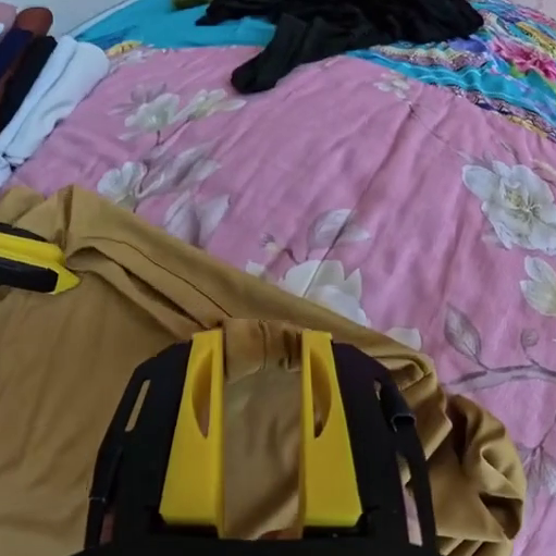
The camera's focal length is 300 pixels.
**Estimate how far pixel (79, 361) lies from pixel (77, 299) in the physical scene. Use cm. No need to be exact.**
6

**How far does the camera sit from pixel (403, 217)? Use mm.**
240

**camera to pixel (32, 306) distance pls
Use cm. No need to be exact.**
25

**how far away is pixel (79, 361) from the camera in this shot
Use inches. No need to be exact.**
9

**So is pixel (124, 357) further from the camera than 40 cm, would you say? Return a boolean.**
false

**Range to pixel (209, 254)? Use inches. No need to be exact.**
10

